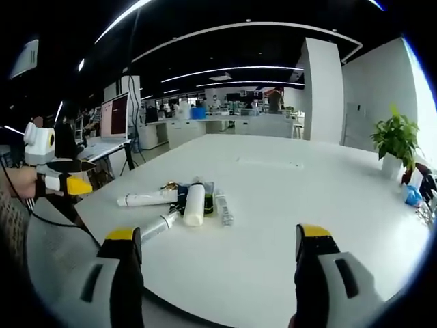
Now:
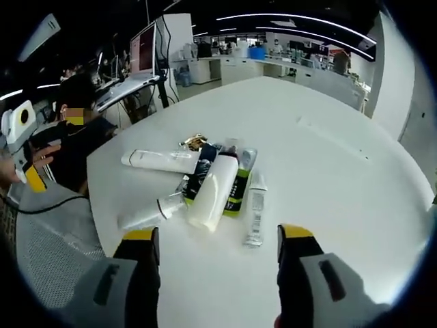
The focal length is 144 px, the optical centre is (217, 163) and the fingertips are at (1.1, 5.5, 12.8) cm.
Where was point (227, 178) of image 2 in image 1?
[200, 194]
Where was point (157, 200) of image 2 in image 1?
[160, 215]
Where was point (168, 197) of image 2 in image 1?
[167, 213]
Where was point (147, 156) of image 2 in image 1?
[139, 196]
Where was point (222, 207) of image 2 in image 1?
[203, 209]
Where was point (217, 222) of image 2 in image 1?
[202, 217]
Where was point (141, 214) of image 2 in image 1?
[151, 224]
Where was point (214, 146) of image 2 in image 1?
[184, 186]
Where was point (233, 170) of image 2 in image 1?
[203, 191]
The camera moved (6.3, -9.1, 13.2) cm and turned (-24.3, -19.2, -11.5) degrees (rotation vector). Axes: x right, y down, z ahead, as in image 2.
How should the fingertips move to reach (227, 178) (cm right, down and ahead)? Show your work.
Same point in image 1: (200, 194)
Lens distortion: small
Without the rotation = (200, 194) rotated by (24.3, 19.2, 11.5) degrees = (250, 133)
Disparity in y = 133 - 178 = -45 px
Pixels from centre = 133 - 163 = -30 px
Depth = (focal length * move down - pixels from centre * move ahead) / disparity = (144 * (-9.1) - (-30) * 13.2) / (-45) = (-1310.4 - (-396)) / (-45) = -914.4 / (-45) = 20.3 cm
Right of the camera = (x - centre x) * depth / focal length = (227 - 217) * 20.3 / 144 = 1.4 cm
Down from the camera = (y - centre y) * depth / focal length = (178 - 163) * 20.3 / 144 = 2.1 cm
From the fingertips = (right, down, depth) - fingertips = (1.4, 2.1, 20.3) - (1.1, 5.5, 12.8) = (0.3, -3.4, 7.5) cm
Would the fingertips close on that exact spot? no
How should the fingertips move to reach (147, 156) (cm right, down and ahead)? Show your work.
Same point in image 1: (139, 196)
Lens distortion: too large to triangulate
Depth by eye ≈ 27.7 cm
Right of the camera ≈ -14.8 cm
Down from the camera ≈ -1.4 cm
From the fingertips = (right, down, depth) - fingertips = (-14.8, -1.4, 27.7) - (1.1, 5.5, 12.8) = (-15.9, -6.9, 14.9) cm
Would the fingertips close on that exact spot? no
